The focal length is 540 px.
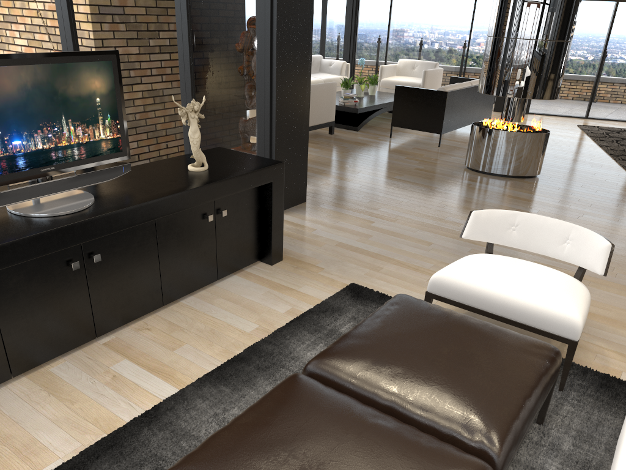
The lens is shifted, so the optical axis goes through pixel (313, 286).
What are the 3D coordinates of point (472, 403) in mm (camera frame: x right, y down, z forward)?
(563, 411, 1901)

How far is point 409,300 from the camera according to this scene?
8.42 ft

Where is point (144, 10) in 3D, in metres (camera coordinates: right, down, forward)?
(-1.05, -1.72, 3.37)

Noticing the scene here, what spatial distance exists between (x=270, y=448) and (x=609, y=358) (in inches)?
89.8

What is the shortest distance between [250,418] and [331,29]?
1121 cm

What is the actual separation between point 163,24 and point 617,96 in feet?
31.8

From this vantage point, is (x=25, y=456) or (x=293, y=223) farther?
(x=293, y=223)

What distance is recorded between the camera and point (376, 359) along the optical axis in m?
2.11

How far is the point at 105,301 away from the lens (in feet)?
9.60

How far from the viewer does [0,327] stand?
2.49m

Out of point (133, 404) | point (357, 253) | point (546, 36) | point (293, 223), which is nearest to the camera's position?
point (133, 404)

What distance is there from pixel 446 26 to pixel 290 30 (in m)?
8.46

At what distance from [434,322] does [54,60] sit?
2.14 meters

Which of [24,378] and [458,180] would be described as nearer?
[24,378]

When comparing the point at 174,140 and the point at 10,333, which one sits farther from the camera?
the point at 174,140

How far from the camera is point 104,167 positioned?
9.66ft

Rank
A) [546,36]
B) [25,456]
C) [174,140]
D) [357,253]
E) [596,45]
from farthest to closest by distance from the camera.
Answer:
[596,45]
[546,36]
[357,253]
[174,140]
[25,456]

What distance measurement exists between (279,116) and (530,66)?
10.0ft

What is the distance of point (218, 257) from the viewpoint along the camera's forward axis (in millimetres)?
3566

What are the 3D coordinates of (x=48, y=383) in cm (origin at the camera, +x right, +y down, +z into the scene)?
(-129, 47, 264)

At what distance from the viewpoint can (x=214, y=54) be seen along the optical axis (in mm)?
3920

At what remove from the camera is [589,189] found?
20.0 ft

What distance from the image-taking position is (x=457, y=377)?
202 cm
